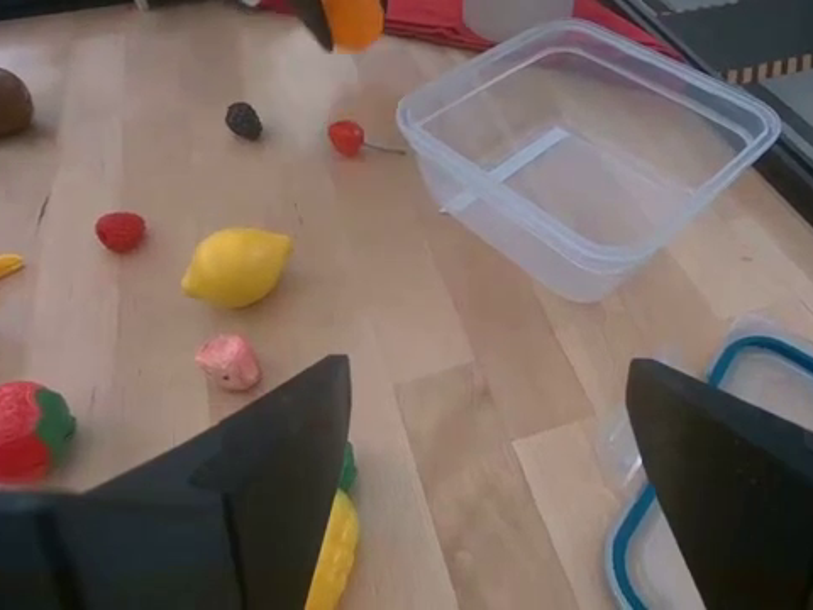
Q: Sharing only one half of the picture, right or left, which half would mostly show the container at (580,141)?
A: right
Q: To slide the lemon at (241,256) toward the centre of the photo, which side of it should you push on, right or left?
A: left
Q: Would it be wrong to call the container at (580,141) the larger one compared with the lemon?
A: no
Q: If the camera were level and pointing due south, would the lemon be toward the east or west?
A: east
Q: Which would need the larger protective sleeve, the lemon or the container at (580,141)?
A: the container
